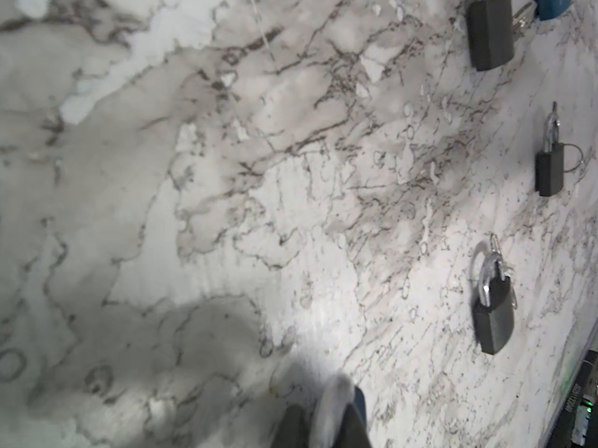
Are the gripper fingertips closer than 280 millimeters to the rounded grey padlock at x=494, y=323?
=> yep
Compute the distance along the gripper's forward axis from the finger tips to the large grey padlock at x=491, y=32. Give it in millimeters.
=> About 127 millimeters, forward only.
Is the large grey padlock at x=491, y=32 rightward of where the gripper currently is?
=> yep
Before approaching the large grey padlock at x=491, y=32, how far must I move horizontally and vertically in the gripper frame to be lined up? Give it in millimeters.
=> The alignment correction needed for the large grey padlock at x=491, y=32 in the end effector's frame is 80 millimeters to the right and 76 millimeters up.
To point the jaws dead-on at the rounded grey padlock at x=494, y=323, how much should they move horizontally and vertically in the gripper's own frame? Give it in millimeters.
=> You'd move 94 millimeters to the right and 55 millimeters down.
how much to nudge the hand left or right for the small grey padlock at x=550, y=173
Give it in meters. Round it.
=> About 0.16 meters to the right.
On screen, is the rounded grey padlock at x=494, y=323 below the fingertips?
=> Nope.
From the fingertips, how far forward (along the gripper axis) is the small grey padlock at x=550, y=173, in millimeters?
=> 181 millimeters forward.
